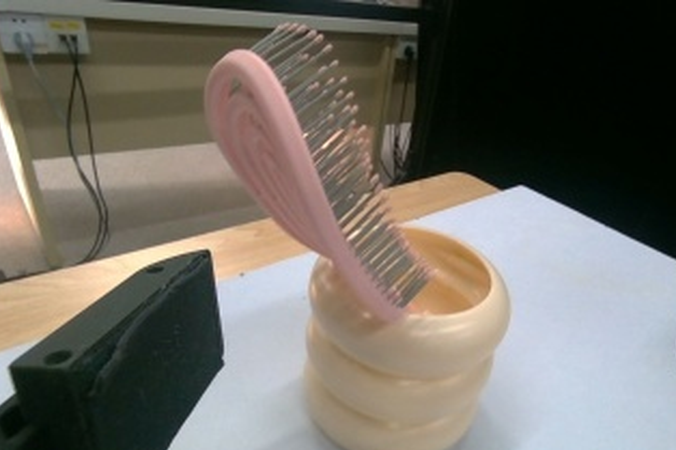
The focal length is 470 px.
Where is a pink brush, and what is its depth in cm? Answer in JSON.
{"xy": [291, 138], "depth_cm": 12.6}
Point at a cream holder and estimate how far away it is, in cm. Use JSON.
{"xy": [395, 373], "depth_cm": 21.3}
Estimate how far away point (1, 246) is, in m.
1.425
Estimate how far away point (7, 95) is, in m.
1.119
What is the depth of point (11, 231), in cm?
149.2
